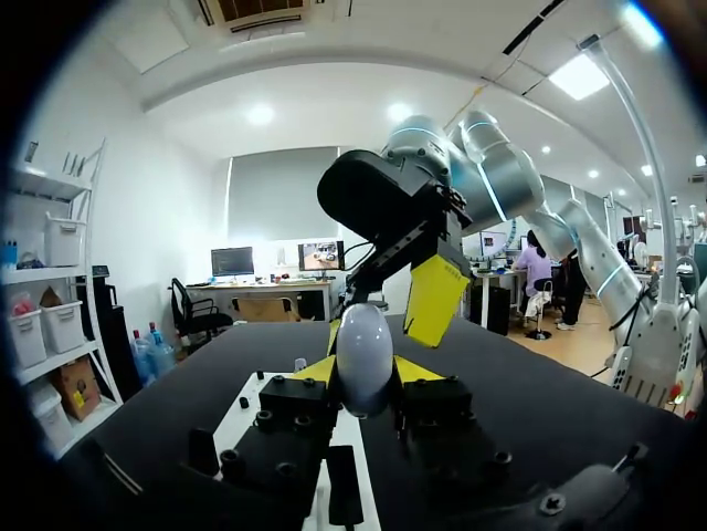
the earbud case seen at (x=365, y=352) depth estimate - 0.09 meters
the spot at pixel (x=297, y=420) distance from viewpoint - 0.06 meters
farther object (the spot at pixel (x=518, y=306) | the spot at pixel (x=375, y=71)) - the spot at pixel (x=518, y=306)
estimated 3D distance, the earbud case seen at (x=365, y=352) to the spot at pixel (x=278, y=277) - 2.49 meters
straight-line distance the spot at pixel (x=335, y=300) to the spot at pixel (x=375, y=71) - 2.34 meters
